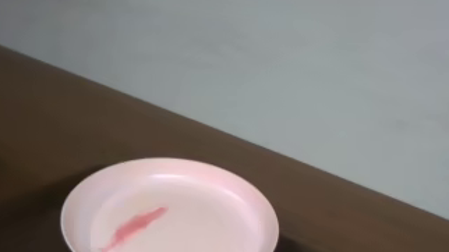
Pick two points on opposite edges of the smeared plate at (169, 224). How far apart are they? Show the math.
Real size ≈ 18.7 cm
Edge pixels: (62, 226), (278, 226)
Size in the image = 278 − 62 = 216 px
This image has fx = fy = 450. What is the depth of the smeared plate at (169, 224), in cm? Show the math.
Depth = focal length × real size / size in the image = 450 × 18.7 / 216 = 39.0 cm
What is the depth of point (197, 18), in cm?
65.0
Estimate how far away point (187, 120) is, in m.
0.695
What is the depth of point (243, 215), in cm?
44.9
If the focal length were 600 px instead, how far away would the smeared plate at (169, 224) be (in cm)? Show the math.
Depth = focal length × real size / size in the image = 600 × 18.7 / 216 = 51.9 cm
